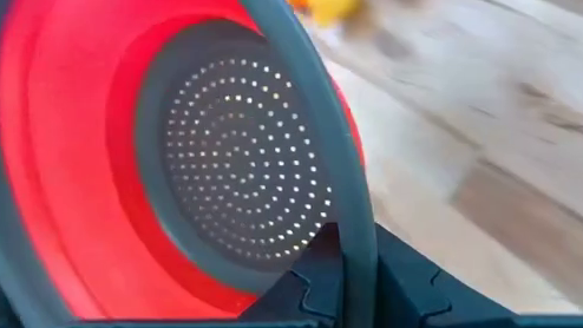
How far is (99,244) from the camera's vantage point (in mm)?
164

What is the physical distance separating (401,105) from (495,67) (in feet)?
0.219

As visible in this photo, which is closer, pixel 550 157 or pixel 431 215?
pixel 550 157

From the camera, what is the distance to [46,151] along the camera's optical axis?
161 millimetres

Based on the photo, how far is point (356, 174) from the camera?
7.8cm

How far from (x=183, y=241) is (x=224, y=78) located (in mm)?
71

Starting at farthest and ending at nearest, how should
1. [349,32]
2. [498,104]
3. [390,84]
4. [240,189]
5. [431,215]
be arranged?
[349,32] → [390,84] → [431,215] → [498,104] → [240,189]

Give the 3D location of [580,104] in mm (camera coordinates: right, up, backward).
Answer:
(159, 33, -197)

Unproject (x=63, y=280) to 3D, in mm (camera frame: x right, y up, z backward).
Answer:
(-92, -47, -159)

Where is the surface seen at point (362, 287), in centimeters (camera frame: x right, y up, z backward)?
(1.5, -2.6, -8.0)

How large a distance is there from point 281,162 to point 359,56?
19.7cm

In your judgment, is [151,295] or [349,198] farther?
[151,295]

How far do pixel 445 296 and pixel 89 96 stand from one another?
0.499ft

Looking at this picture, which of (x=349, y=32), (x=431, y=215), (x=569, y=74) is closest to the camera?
(x=569, y=74)

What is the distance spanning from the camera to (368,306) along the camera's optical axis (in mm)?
80

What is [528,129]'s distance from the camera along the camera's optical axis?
0.703 ft

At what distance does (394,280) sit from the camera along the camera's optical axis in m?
0.069

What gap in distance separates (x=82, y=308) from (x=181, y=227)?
49 mm

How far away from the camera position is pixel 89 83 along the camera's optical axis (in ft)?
0.511

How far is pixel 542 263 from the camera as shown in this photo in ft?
0.678

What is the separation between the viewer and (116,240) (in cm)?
16.5

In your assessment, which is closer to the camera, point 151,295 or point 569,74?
point 151,295

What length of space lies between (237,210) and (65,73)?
8.5 cm
